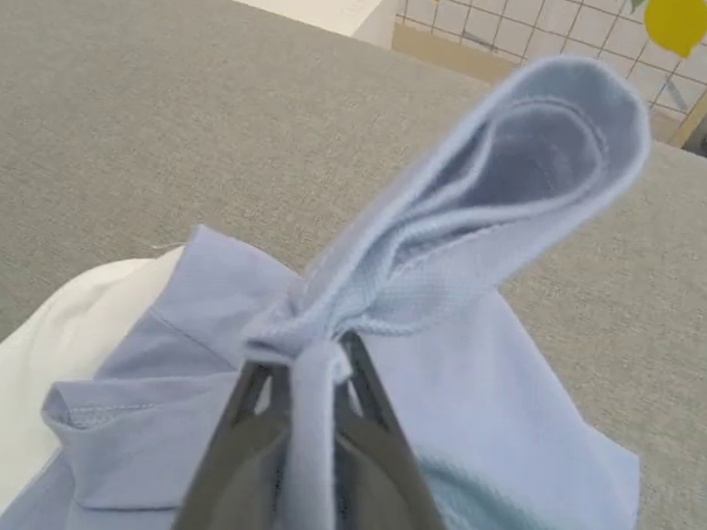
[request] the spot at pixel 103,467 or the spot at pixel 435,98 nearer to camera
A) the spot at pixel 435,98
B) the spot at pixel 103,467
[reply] B)
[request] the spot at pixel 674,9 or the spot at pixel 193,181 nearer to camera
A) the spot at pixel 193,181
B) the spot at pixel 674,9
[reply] A)
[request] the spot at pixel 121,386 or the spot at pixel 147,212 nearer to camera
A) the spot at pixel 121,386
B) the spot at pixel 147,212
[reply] A)
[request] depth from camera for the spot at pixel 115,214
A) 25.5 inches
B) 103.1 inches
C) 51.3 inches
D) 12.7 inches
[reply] D)
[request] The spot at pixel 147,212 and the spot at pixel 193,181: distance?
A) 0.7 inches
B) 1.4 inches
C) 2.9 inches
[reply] B)
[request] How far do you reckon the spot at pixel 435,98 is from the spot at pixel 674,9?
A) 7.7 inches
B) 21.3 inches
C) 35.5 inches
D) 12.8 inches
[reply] B)
